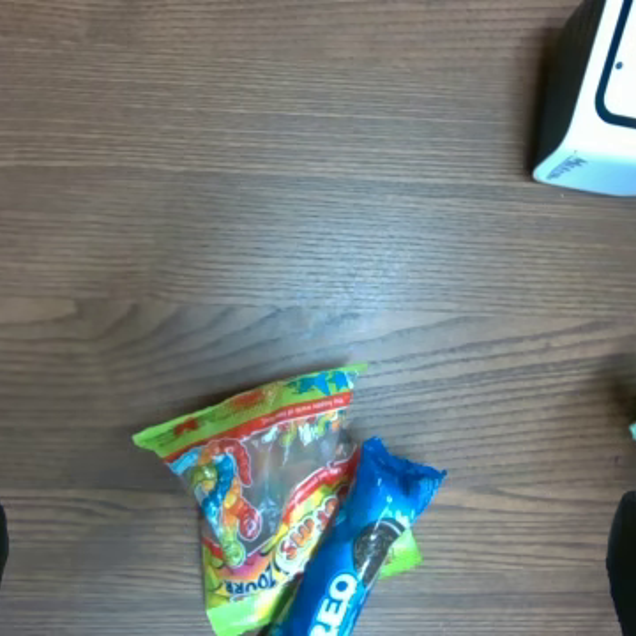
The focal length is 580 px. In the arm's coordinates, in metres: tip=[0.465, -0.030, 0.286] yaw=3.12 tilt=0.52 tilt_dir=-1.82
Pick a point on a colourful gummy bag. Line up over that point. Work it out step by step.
Colourful gummy bag: at (258, 451)
Spot straight below the gripper: (244, 395)
Offset right in the picture ~ 0.008 m
Offset up in the picture ~ -0.031 m
Picture right, in the arm's axes = (cos(yaw), sin(yaw)) = (cos(3.12), sin(3.12)) = (-1.000, 0.022)
Picture up, in the arm's axes = (-sin(yaw), cos(yaw)) = (-0.022, -1.000)
Move = offset right * picture right + offset up * picture up = 0.008 * (-1.000, 0.022) + (-0.031) * (-0.022, -1.000) = (-0.007, 0.031) m
Target = tip + move = (0.465, -0.030) + (-0.007, 0.031) = (0.458, 0.001) m
Distance to move = sqrt((-0.007)**2 + 0.031**2) = 0.032 m
Lined up before moving (within 0.02 m)? 0.032 >= 0.02, so no
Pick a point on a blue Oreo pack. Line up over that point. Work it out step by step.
Blue Oreo pack: at (396, 484)
Spot straight below the gripper: (244, 395)
Offset right in the picture ~ 0.090 m
Offset up in the picture ~ -0.052 m
Picture right, in the arm's axes = (cos(yaw), sin(yaw)) = (cos(3.12), sin(3.12)) = (-1.000, 0.022)
Picture up, in the arm's axes = (-sin(yaw), cos(yaw)) = (-0.022, -1.000)
Move = offset right * picture right + offset up * picture up = 0.090 * (-1.000, 0.022) + (-0.052) * (-0.022, -1.000) = (-0.089, 0.054) m
Target = tip + move = (0.465, -0.030) + (-0.089, 0.054) = (0.376, 0.024) m
Distance to move = sqrt((-0.089)**2 + 0.054**2) = 0.104 m
Lined up before moving (within 0.02 m)? 0.104 >= 0.02, so no
